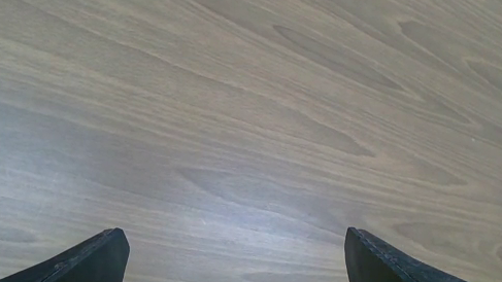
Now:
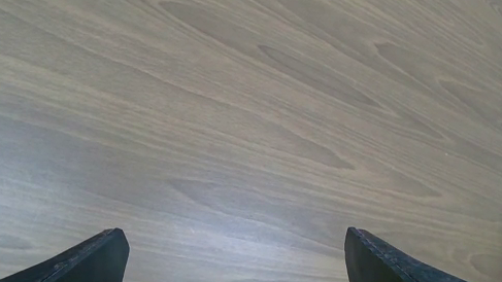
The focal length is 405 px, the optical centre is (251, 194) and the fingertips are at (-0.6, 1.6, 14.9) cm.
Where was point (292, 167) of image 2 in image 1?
[308, 154]
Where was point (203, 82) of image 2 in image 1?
[214, 65]
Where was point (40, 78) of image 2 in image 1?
[43, 63]
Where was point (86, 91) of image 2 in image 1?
[91, 76]
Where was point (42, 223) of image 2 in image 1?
[47, 216]
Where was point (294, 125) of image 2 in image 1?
[311, 110]
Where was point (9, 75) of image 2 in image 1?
[10, 60]
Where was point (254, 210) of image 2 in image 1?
[268, 200]
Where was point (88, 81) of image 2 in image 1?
[93, 66]
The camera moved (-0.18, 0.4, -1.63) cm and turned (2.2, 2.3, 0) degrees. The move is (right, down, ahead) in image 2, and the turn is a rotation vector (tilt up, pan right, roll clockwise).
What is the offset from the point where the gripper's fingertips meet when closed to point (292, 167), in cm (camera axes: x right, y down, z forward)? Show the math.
In image 1: (308, 154)
Lens distortion: small
With the camera's turn undone = (308, 154) rotated by (-2.2, -2.3, 0) degrees = (291, 170)
Shift in y = 170 - 167 = 3 px, too small to triangulate
Depth by eye: about 37.2 cm
Right of the camera = (x - centre x) * depth / focal length = (292 - 251) * 37.2 / 405 = 3.8 cm
Down from the camera = (y - centre y) * depth / focal length = (167 - 194) * 37.2 / 405 = -2.5 cm
Offset = (right, down, depth) - fingertips = (3.8, -2.5, 37.2) - (-0.6, 1.6, 14.9) = (4.4, -4.1, 22.3) cm
Between the fingers? no
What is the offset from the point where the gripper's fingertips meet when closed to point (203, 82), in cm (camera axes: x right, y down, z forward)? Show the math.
In image 1: (214, 65)
Lens distortion: small
With the camera's turn undone = (214, 65) rotated by (-2.2, -2.3, 0) degrees = (198, 81)
Shift in x = 198 - 203 = -5 px, too small to triangulate
Depth by eye: about 34.0 cm
Right of the camera = (x - centre x) * depth / focal length = (203 - 251) * 34.0 / 405 = -4.0 cm
Down from the camera = (y - centre y) * depth / focal length = (82 - 194) * 34.0 / 405 = -9.4 cm
Offset = (right, down, depth) - fingertips = (-4.0, -9.4, 34.0) - (-0.6, 1.6, 14.9) = (-3.4, -11.0, 19.1) cm
Between the fingers? no
